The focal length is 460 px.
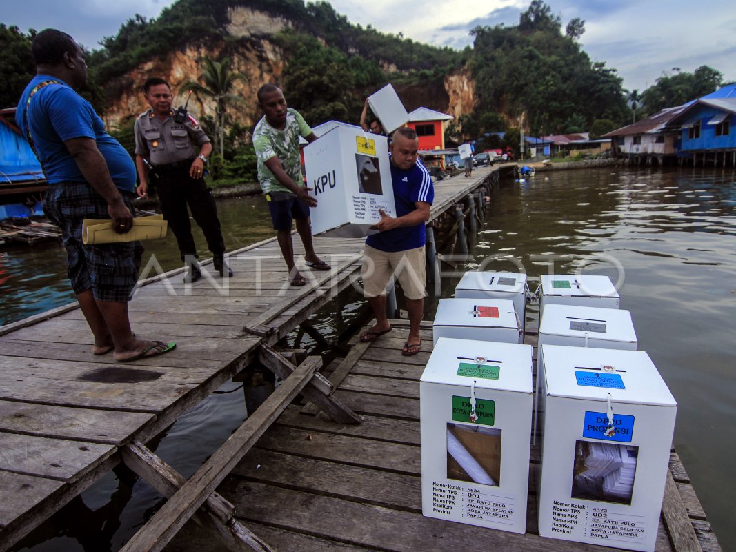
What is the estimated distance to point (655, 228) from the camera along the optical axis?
39.9ft

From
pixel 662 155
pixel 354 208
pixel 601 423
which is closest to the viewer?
pixel 601 423

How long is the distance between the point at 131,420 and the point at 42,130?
5.63 feet

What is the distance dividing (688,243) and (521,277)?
887 centimetres

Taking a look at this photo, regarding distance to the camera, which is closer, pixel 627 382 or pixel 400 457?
pixel 627 382

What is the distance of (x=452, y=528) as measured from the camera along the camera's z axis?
2.16 m

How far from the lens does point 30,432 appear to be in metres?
2.37

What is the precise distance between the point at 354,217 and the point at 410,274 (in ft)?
2.49

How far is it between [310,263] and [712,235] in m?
10.4

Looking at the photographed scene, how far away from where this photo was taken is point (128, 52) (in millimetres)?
44853

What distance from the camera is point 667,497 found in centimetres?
220

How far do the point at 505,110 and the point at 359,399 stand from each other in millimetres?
60720

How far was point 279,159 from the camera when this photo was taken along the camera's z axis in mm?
4254

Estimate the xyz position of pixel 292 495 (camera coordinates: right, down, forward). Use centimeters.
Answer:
(-41, 119, 249)

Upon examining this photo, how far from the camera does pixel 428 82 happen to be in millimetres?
58488

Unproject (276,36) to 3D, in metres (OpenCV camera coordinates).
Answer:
(-10.41, -27.16, 52.27)

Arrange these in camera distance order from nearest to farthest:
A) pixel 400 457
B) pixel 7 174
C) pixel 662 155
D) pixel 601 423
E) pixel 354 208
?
pixel 601 423, pixel 400 457, pixel 354 208, pixel 7 174, pixel 662 155

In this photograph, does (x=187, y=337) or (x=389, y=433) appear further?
(x=187, y=337)

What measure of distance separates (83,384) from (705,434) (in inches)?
191

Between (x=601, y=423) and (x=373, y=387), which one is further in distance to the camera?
(x=373, y=387)

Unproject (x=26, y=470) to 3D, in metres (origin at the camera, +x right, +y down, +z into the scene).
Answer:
(-1.52, 0.86, 2.07)

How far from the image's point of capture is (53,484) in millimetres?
1939

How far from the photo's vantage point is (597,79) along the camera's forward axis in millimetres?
52194
